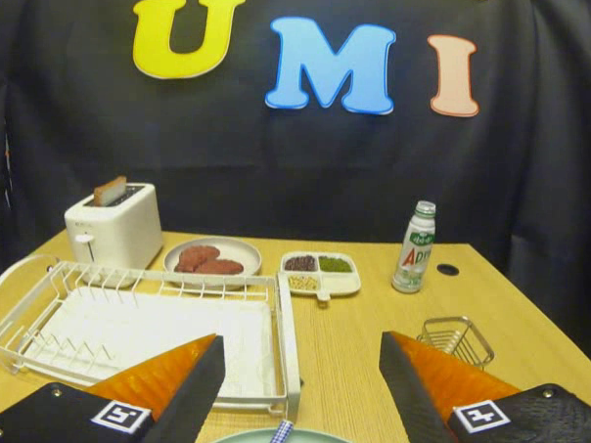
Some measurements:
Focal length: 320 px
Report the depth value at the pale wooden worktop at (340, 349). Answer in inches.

17.5 in

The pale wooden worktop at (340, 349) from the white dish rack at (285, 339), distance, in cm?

17.6 cm

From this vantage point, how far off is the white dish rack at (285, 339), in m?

0.309 m

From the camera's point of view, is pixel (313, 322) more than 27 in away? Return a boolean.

False

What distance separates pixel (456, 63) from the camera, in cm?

76.4 cm

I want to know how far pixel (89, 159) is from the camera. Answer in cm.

75.4 cm

